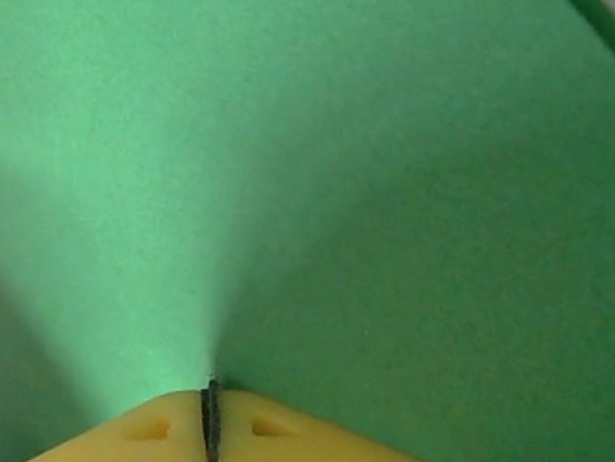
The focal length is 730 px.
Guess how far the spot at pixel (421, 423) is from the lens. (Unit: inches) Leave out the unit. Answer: 3
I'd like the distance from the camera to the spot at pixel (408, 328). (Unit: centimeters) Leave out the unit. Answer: 7
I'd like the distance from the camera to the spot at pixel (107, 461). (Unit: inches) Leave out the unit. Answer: 3
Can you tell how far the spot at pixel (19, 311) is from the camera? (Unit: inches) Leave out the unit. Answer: 5
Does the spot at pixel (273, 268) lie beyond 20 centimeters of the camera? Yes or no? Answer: no
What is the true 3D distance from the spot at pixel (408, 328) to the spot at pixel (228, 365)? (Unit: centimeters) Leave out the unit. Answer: 3
